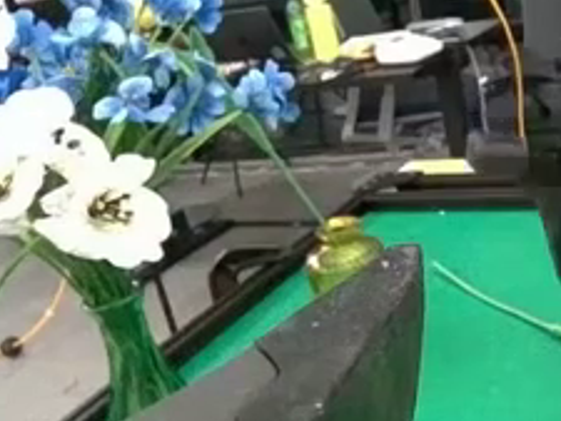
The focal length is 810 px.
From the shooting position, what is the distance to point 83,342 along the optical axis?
31.88 inches

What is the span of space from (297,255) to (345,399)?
79.9cm

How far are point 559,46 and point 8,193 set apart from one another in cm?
30.2

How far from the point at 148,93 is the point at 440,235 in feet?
1.482

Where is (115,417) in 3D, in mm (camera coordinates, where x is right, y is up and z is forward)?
(-98, -129, 566)

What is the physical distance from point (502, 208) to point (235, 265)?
284mm

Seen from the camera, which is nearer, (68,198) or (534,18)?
(68,198)

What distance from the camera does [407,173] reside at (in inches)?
39.24

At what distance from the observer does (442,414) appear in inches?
21.62

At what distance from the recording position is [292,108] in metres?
0.473

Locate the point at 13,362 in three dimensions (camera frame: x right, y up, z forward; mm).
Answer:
(-226, -132, 812)

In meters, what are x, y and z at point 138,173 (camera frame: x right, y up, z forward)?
(-0.038, 0.011, 0.248)

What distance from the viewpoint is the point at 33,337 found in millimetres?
855

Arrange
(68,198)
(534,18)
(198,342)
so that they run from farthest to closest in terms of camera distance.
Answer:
(198,342), (534,18), (68,198)

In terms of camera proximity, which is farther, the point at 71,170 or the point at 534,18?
the point at 534,18

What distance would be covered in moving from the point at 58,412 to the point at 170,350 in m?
0.091

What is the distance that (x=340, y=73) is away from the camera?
2.369 metres

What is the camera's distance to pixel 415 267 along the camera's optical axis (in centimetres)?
9.5

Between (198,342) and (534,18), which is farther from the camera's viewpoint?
(198,342)

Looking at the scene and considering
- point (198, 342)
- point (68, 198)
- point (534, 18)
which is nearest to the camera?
point (68, 198)

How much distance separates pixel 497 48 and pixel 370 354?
2777 millimetres

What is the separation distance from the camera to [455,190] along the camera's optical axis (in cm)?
91.5

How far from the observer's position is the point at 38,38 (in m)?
0.480
